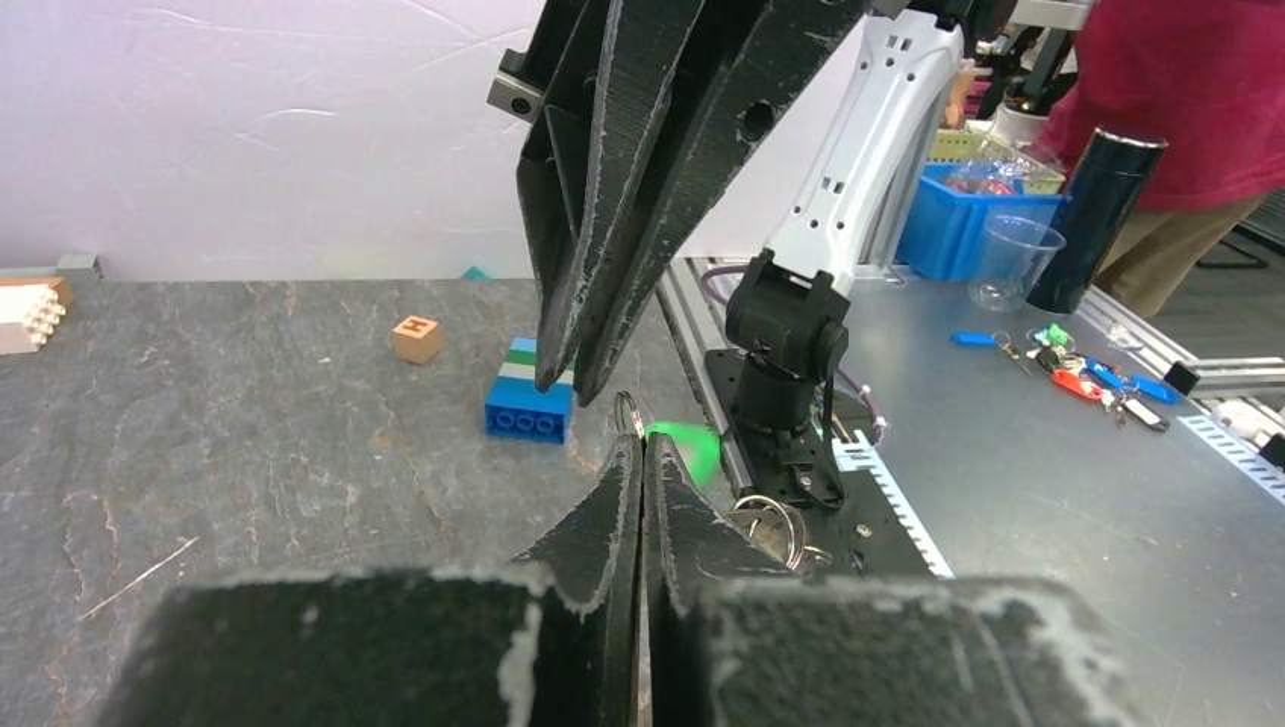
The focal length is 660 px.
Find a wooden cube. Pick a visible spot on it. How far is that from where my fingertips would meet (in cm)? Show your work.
Where the fingertips would meet: at (644, 447), depth ≈ 14.9 cm
Wooden cube: at (417, 333), depth ≈ 58.5 cm
Forward = object depth - fingertip depth = 58.5 - 14.9 = 43.6 cm
Right of the fingertips ≈ -20.8 cm
Down from the fingertips ≈ -4.7 cm
Distance = √(forward² + right² + down²) = √(43.6² + (-20.8)² + (-4.7)²) = 48.5 cm
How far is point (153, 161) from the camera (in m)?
0.639
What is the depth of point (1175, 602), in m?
0.455
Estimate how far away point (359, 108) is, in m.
0.644
